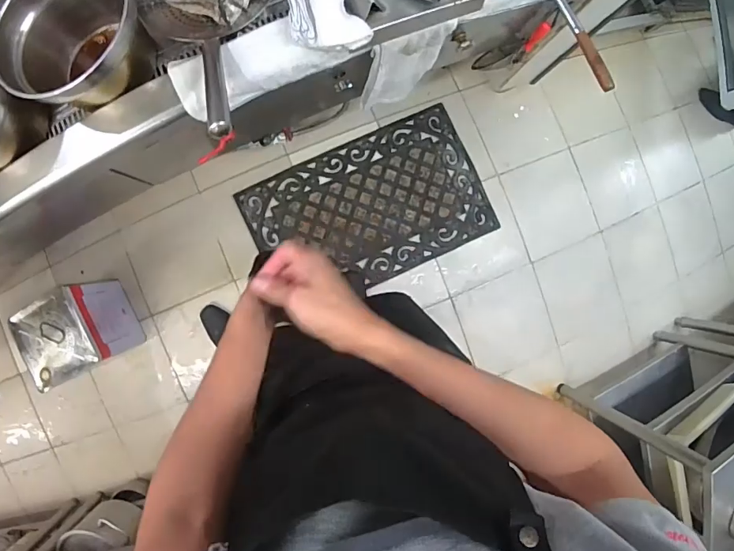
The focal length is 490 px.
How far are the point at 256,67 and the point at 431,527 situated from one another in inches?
26.60

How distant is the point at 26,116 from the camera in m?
0.63

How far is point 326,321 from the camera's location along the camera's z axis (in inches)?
18.61

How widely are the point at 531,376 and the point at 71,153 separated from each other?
4.894 ft

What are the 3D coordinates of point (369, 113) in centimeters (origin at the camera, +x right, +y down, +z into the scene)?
(1.6, -51.2, 148.8)

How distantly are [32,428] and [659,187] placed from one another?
8.570 feet

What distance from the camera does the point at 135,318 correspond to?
56.08 inches

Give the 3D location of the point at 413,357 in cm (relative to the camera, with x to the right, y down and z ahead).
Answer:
(4.5, 7.7, 45.5)

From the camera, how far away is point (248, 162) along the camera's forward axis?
1.47m

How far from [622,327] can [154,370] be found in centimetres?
167.5

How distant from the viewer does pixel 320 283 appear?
18.87 inches

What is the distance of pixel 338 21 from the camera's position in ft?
2.16

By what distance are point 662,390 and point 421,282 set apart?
910 millimetres

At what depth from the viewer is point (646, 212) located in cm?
162.7

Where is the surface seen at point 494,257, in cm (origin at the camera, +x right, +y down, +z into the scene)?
(42.3, -6.0, 157.4)

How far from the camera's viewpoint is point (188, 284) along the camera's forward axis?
1478mm

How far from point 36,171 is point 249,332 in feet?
1.71

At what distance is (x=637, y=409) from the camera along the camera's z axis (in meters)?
1.42
